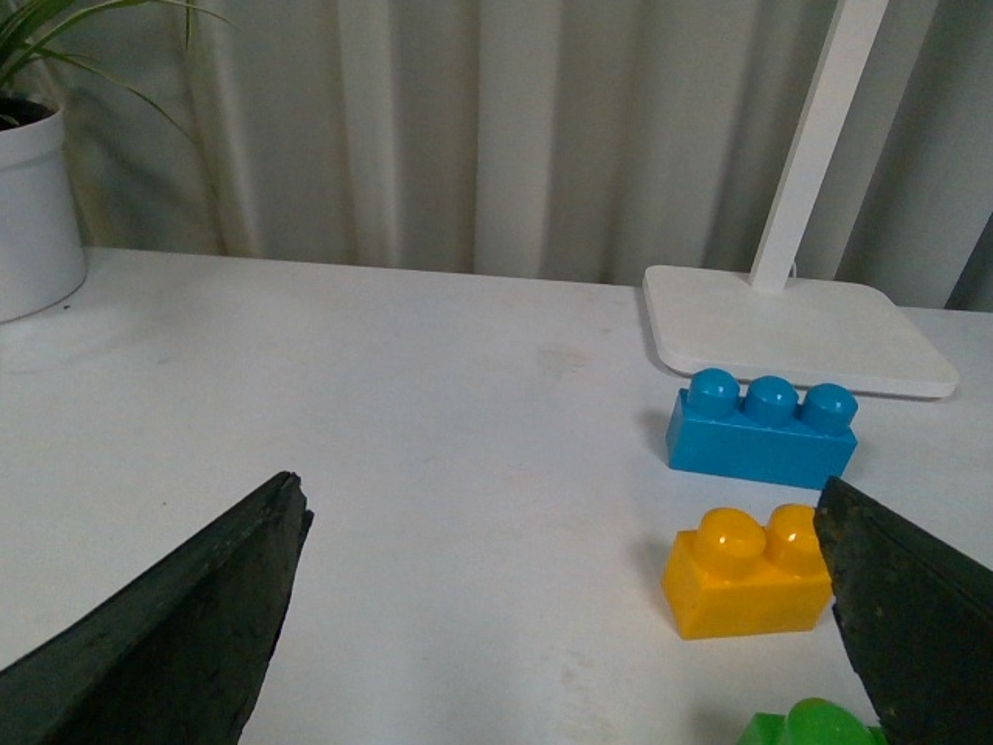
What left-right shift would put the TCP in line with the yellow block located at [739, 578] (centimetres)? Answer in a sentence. Lining my fingers up with the yellow block located at [739, 578] takes a sideways move of 9.1 cm to the right.
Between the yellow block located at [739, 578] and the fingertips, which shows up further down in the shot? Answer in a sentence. The yellow block located at [739, 578] is further down in the shot.
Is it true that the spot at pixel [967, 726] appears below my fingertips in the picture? Yes.
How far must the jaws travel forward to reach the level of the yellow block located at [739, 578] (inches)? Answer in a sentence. The remaining forward travel before the fingers are even with the yellow block located at [739, 578] is 4.0 in.
